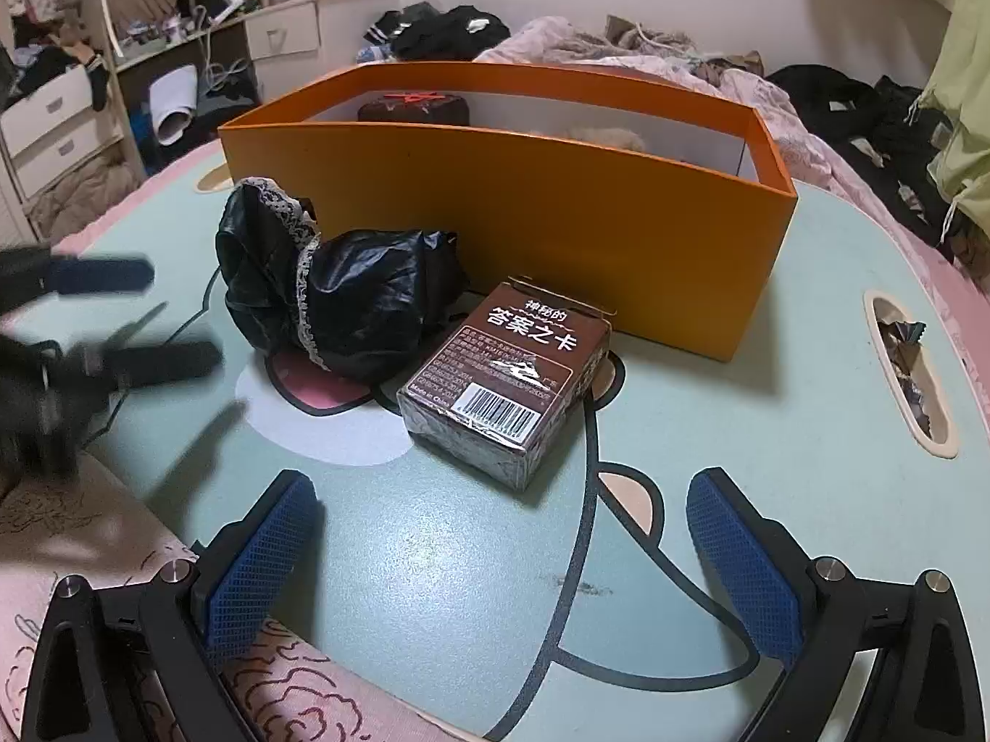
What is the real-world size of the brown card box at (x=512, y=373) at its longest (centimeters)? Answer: 6.0
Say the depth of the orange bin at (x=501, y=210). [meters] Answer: 0.146
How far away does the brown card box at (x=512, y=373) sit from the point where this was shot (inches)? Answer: 4.9
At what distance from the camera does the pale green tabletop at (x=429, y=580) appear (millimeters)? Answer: 107
